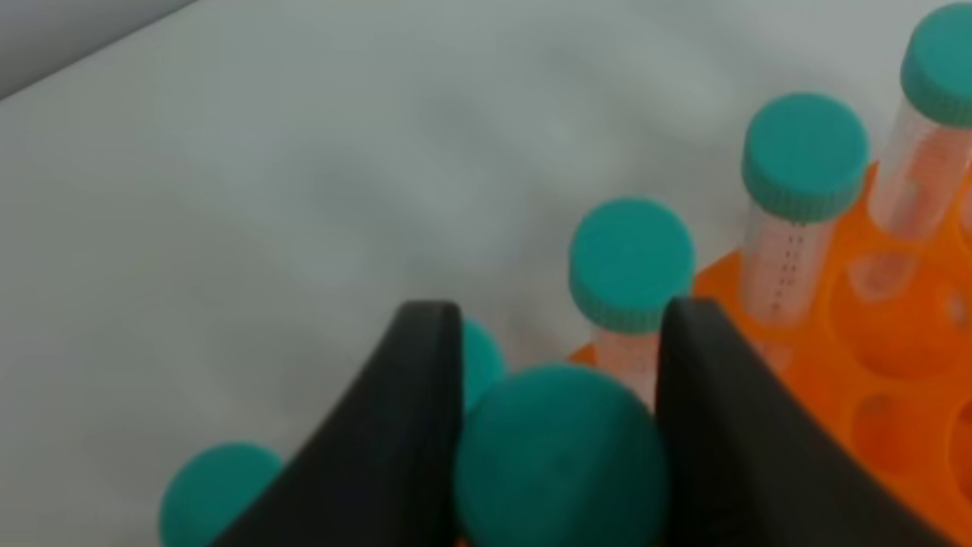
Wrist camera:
> How must the teal screw cap at column 805, row 165 translate in the camera frame (left/right, up/down, forward/back) to arrive where the test tube at column 967, row 63 is?
[a] left 1 in, up 1 in, forward 0 in
[b] right 1 in, up 1 in, forward 0 in
b
> Please say whether the teal screw cap at column 805, row 165 is narrow enough for gripper fingers that open to 2 in.
[a] Yes
[b] No
a
